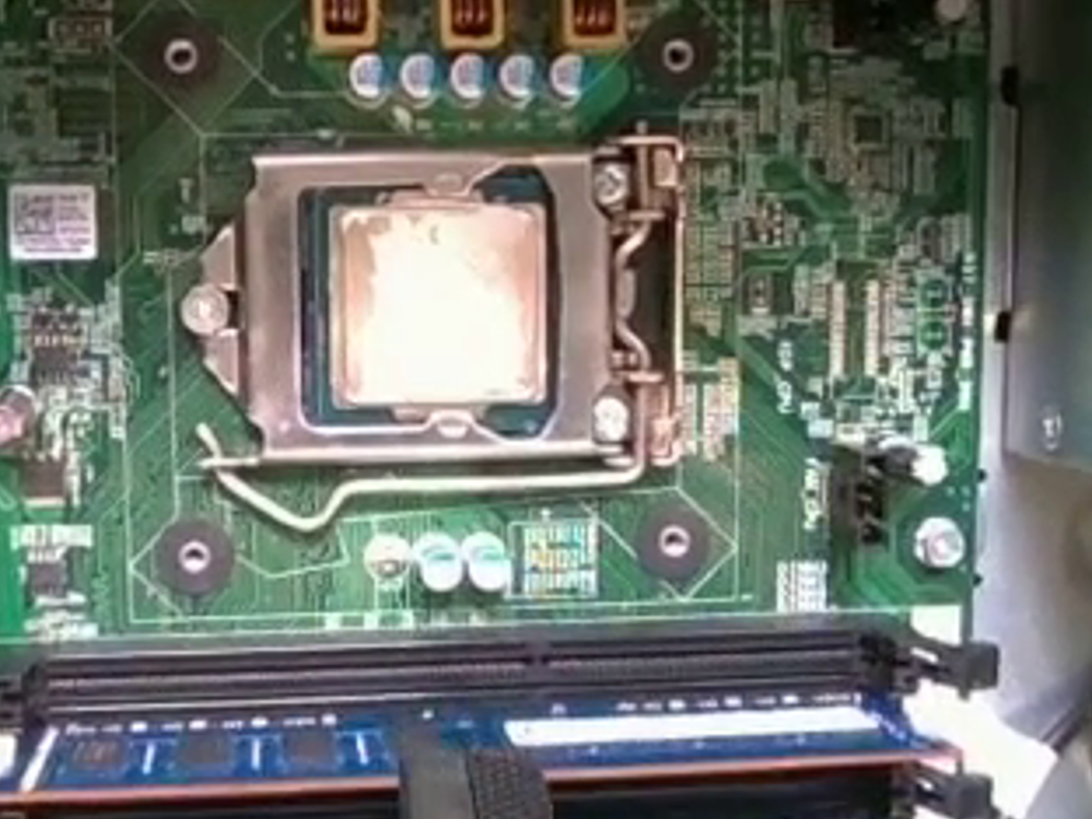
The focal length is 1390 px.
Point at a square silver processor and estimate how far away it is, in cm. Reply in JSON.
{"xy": [439, 281], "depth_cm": 20.6}
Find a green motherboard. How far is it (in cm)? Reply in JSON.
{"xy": [414, 204], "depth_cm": 20.5}
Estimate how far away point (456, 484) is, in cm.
21.2
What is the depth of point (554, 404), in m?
0.211
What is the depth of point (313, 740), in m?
0.202
